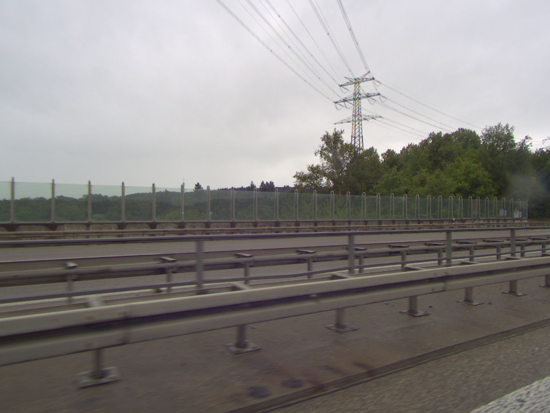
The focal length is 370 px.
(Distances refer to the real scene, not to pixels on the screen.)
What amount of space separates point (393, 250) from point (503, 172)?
54721 mm

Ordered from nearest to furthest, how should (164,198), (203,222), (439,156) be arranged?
(164,198) → (203,222) → (439,156)

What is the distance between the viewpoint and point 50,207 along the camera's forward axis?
68.3ft

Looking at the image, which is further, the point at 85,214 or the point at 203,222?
the point at 203,222

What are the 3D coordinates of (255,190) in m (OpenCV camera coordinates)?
(-1.59, -1.18, 28.69)

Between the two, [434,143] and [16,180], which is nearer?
[16,180]

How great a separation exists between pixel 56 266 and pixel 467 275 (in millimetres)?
5648

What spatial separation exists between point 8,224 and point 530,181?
62214 mm

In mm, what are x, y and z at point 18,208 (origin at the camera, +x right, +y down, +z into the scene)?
(-14567, 99, 20029)

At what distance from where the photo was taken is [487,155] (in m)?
53.8

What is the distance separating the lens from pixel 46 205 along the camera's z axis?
68.3 ft

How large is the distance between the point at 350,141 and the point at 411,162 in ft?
36.3

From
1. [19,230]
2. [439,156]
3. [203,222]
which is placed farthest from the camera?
[439,156]

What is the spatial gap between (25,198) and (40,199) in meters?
0.78

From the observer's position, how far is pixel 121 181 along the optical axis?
23.1m

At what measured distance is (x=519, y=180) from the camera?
5431 cm

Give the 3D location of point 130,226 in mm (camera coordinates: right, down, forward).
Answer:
(-9415, 1275, 23332)

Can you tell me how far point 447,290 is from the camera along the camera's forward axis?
588cm

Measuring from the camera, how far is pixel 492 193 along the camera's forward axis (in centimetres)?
5292

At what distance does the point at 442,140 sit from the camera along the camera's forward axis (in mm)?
64021

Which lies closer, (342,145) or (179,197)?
(179,197)

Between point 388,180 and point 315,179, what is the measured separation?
1904 cm

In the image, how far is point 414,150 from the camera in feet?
224
